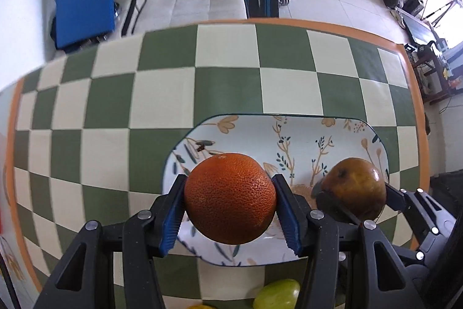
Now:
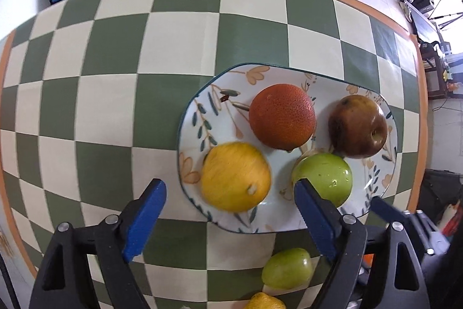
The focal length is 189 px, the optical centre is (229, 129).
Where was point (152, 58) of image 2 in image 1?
[140, 114]
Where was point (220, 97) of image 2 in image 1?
[196, 148]
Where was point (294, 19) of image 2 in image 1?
[266, 61]
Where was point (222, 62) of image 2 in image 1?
[200, 114]
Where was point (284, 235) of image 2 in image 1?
[270, 267]
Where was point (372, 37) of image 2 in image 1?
[352, 59]
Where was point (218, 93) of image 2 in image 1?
[194, 145]
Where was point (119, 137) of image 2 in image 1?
[118, 183]
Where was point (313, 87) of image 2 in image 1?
[286, 126]
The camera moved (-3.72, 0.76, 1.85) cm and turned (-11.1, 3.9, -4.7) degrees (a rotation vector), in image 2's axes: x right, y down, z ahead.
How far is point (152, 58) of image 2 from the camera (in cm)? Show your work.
Same point in image 1: (140, 114)
Lens distortion: too large to triangulate
Depth by eye ≈ 17.2 cm
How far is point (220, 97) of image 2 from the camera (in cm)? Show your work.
Same point in image 1: (196, 148)
Lens distortion: small
Without the rotation = (196, 148) rotated by (11.1, -3.9, 4.7) degrees = (183, 108)
Shift in x = 183 − 220 = -37 px
Pixels from centre = 183 − 229 = -46 px
Depth = (focal length × move right − pixels from centre × move ahead) ÷ shift = (189 × (-3.72) − (-46) × 1.85) ÷ (-37) = (-703.08 − (-85.1)) ÷ (-37) = -617.98 ÷ (-37) = 16.7 cm
